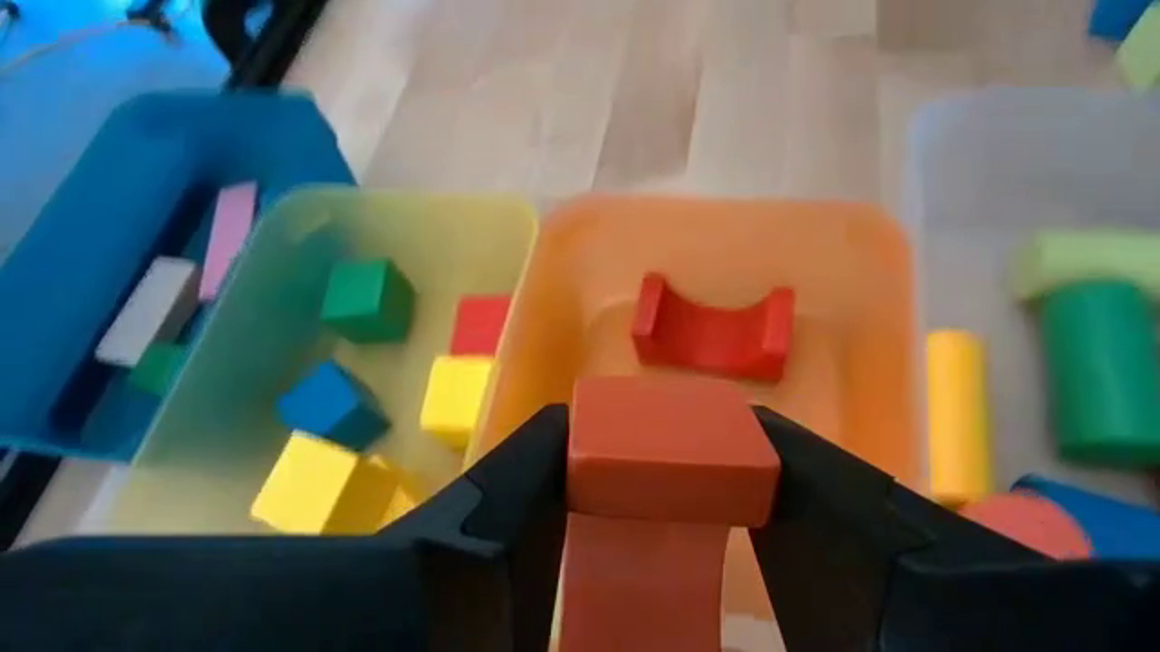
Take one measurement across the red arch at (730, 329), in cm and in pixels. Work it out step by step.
Actual size: about 6.0 cm
Opposite edges: (636, 318), (789, 336)
Size in the image = sqrt((789 - 636)^2 + (336 - 318)^2) = 154 px
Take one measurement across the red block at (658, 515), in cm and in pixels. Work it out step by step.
Actual size: about 2.9 cm
Opposite edges: (568, 511), (768, 521)
Size in the image = sqrt((768 - 568)^2 + (521 - 511)^2) = 200 px
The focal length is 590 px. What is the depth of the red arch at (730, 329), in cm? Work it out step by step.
Depth = focal length * actual size / size in the image = 590 * 6.0 / 154 = 23.0 cm
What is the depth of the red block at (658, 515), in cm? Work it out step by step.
Depth = focal length * actual size / size in the image = 590 * 2.9 / 200 = 8.6 cm
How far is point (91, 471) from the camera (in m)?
0.290
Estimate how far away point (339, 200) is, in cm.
25.6
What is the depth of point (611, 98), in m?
0.341
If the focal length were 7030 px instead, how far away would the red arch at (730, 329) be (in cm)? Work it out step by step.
Depth = focal length * actual size / size in the image = 7030 * 6.0 / 154 = 273.9 cm
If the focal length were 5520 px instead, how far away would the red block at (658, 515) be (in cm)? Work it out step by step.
Depth = focal length * actual size / size in the image = 5520 * 2.9 / 200 = 80.0 cm
